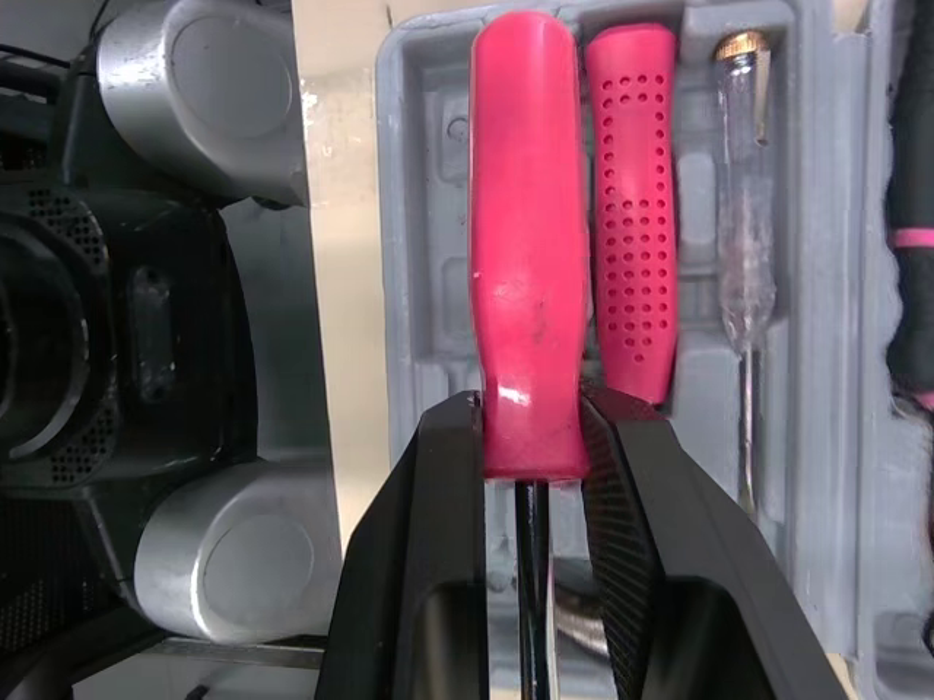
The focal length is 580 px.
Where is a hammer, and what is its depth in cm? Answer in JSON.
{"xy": [529, 219], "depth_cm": 9.2}
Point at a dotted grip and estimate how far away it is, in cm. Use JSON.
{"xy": [631, 219], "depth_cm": 15.5}
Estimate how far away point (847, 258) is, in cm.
14.4
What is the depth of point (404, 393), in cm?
17.4
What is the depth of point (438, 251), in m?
0.177
